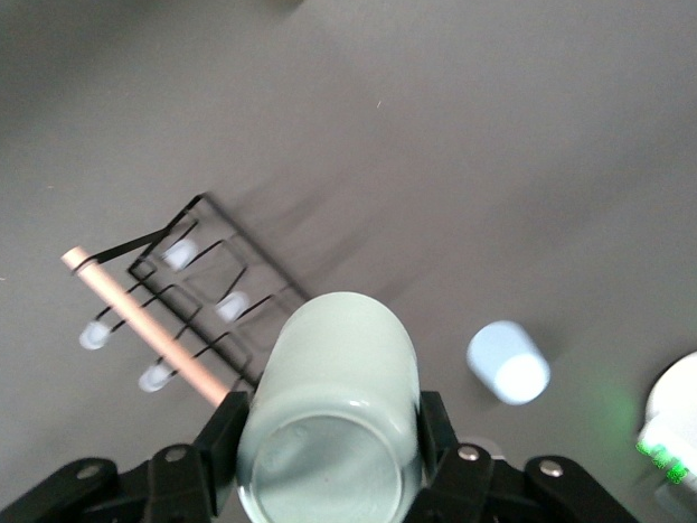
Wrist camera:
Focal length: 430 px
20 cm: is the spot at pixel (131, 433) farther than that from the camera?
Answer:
yes
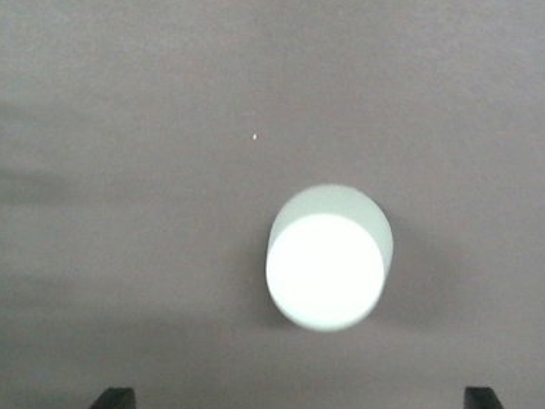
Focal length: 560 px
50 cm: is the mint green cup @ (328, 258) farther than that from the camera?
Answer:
no
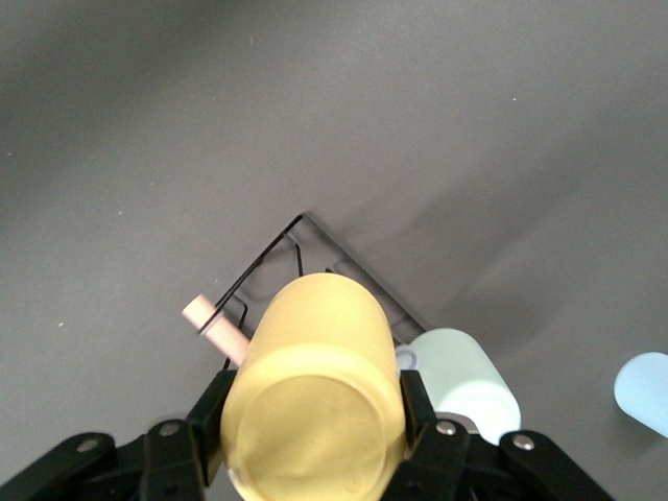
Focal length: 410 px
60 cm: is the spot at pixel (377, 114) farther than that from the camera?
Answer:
no
